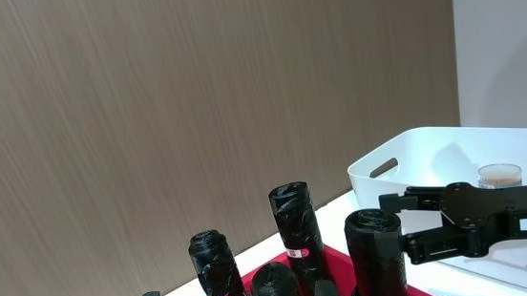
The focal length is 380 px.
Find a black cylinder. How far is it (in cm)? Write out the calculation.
Pixel: (372, 230)
Endpoints: (356, 291), (405, 285)
Size in pixels = √((405 − 356)² + (291 − 285)²) = 49 px
True size ≈ 4.4 cm
Depth = focal length × true size ÷ size in pixels = 380 × 4.4 ÷ 49 = 34.1 cm
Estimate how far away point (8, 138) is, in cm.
46.8
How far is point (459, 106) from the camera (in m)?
0.847
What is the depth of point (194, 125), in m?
0.575
